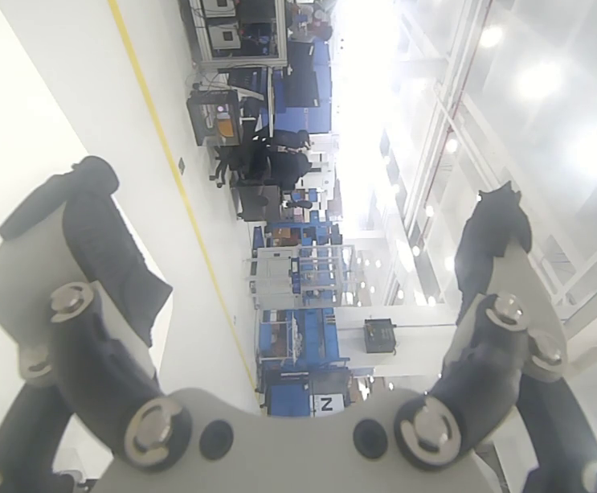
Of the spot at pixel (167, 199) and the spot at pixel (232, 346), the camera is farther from the spot at pixel (232, 346).
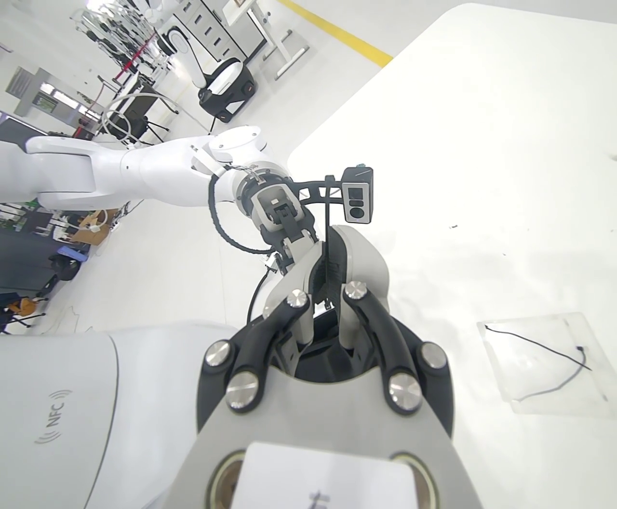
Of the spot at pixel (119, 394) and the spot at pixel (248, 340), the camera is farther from the spot at pixel (119, 394).
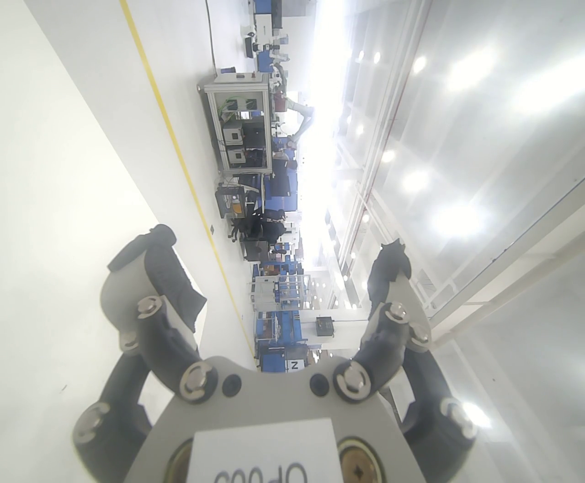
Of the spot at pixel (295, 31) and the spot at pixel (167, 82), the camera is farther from the spot at pixel (295, 31).
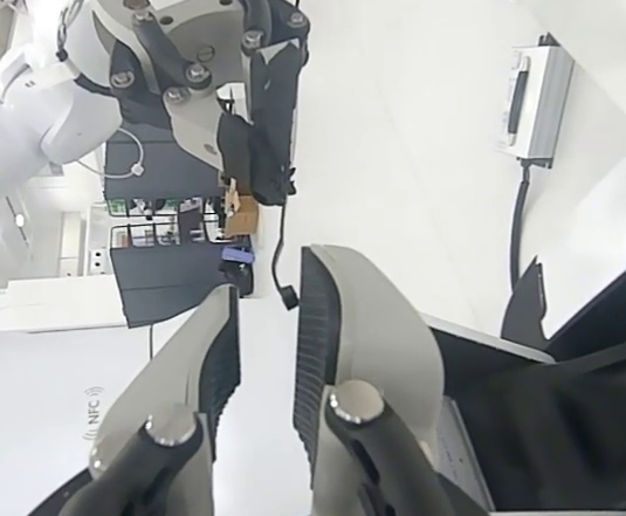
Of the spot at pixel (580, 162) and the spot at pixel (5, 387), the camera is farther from the spot at pixel (580, 162).
